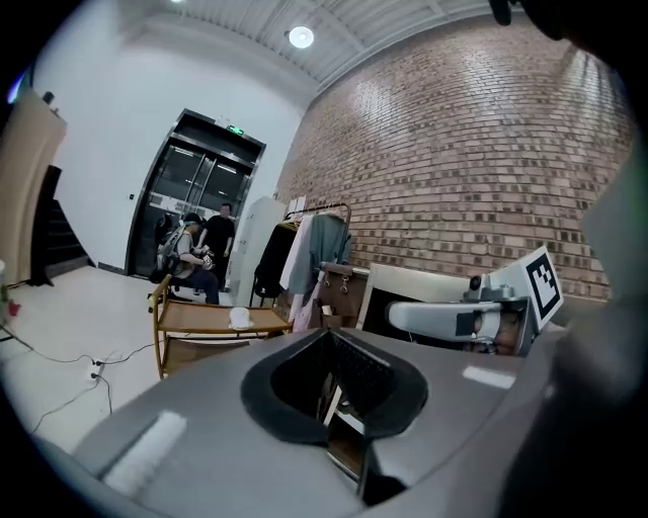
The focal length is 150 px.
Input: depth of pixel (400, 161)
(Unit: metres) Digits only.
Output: 1.041
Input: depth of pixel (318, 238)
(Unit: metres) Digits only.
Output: 1.010
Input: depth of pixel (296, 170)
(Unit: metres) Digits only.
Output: 2.533
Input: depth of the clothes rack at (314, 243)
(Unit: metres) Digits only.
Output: 0.975
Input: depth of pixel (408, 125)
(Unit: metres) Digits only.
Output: 1.005
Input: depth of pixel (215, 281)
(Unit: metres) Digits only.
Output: 1.730
